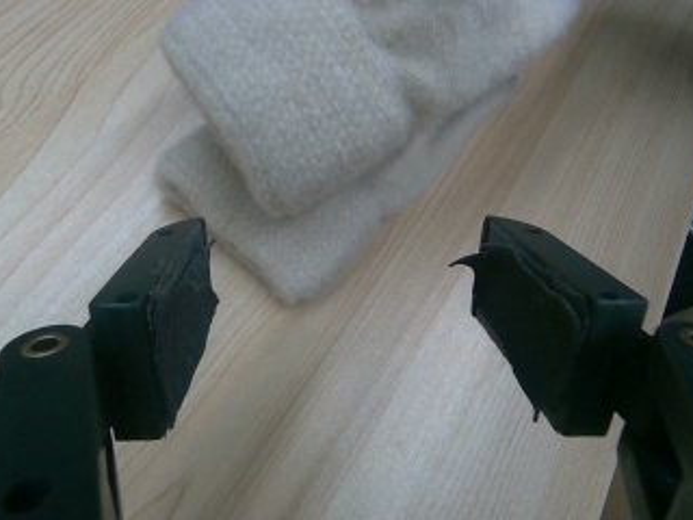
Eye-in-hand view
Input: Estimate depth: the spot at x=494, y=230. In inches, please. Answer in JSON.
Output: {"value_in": 3.9}
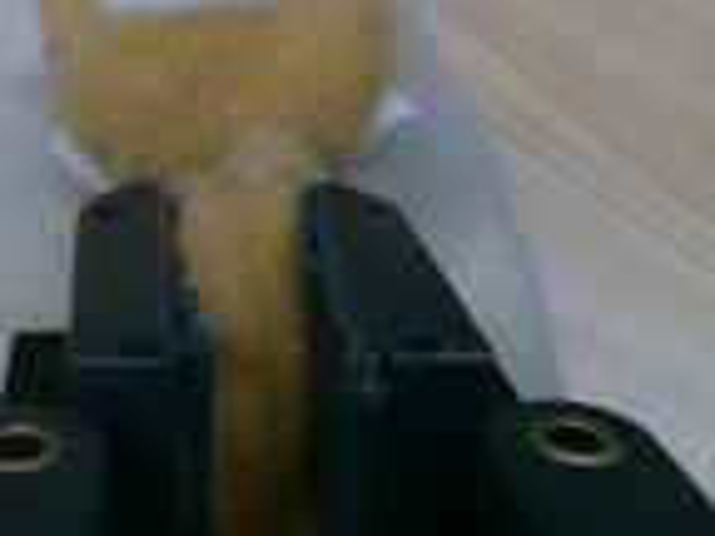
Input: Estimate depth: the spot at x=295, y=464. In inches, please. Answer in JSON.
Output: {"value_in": 3.7}
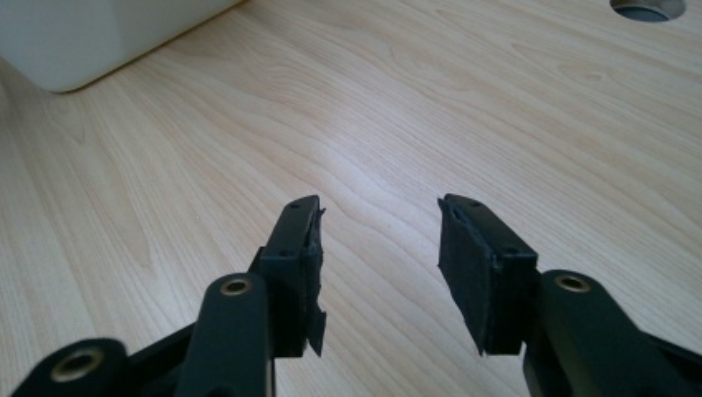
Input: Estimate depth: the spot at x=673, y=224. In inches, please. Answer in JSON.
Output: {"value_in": 7.3}
